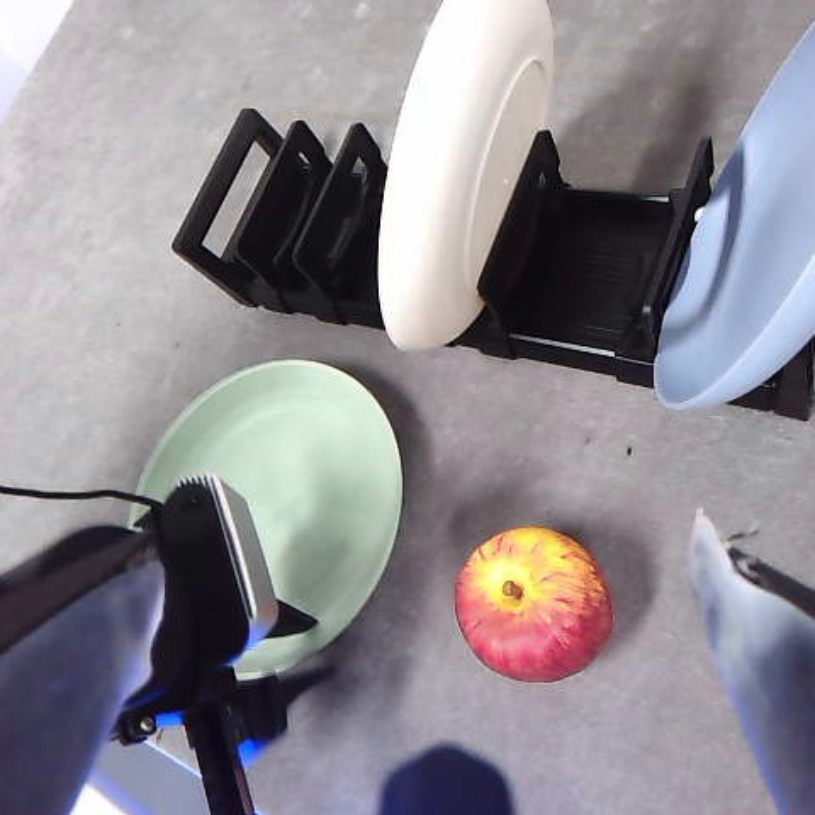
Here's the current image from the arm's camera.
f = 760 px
In this wrist-cam shot, is the apple near (535, 603) on the left or the right side of the fingers? Answer in a sentence.
=> For alignment with the apple near (535, 603), the direction of travel is right.
How should I move — left/right, up/down — so the gripper aims at the blue plate near (802, 187), in centimetres? No need to be exact. Answer in a sentence.
=> You point straight at the blue plate near (802, 187) after moving 18 centimetres to the right and 4 centimetres up.
Are my finger tips less than 50 centimetres off from the green plate near (286, 467)?
=> Yes
Is the rack near (591, 272) further left than the gripper is?
=> No
From the fingertips, how would one move along the gripper's axes to arrive at the cream-white plate near (464, 162), in centimetres? No need to be exact. Answer in a sentence.
=> Reaching the cream-white plate near (464, 162) means the fingers travel 1 centimetre to the right, 5 centimetres up and 23 centimetres forward.
